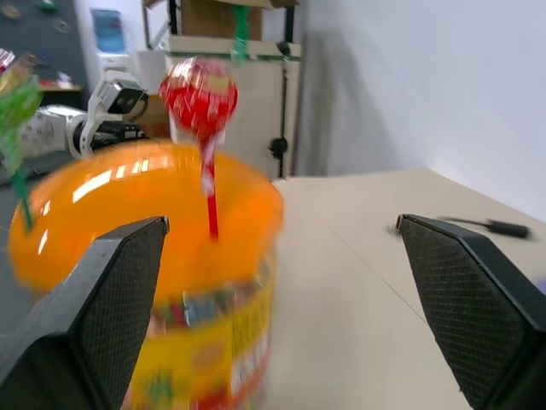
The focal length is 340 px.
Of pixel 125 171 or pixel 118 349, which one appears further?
pixel 125 171

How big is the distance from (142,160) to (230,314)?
9.4cm

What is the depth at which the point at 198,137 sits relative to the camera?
0.132 meters

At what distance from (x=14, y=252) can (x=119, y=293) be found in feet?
0.394

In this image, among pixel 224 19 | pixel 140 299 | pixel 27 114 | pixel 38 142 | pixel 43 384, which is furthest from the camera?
pixel 224 19

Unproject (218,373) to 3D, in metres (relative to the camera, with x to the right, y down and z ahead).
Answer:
(-0.027, 0.091, 0.180)

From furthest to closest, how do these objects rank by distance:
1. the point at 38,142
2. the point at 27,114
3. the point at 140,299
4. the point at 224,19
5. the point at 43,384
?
1. the point at 224,19
2. the point at 38,142
3. the point at 27,114
4. the point at 140,299
5. the point at 43,384

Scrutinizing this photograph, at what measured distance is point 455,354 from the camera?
7.4 cm

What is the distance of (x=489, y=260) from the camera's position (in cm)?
6.8

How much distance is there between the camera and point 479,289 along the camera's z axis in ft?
0.220

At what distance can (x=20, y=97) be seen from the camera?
0.130 m

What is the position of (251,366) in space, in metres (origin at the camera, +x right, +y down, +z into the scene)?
(-0.010, 0.095, 0.198)

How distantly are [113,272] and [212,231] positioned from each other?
8.9 cm

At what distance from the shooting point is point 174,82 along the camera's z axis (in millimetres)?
128

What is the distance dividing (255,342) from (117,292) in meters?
0.141

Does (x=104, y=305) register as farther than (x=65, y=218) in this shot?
No

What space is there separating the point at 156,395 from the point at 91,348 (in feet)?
0.453

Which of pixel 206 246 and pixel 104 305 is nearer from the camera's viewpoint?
pixel 104 305

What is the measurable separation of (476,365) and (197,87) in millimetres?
119

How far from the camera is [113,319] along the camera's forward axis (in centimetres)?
6.6

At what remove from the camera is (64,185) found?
16.3cm

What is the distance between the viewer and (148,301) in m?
0.087

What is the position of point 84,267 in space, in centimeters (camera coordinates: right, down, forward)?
(-3.7, 1.3, 6.7)
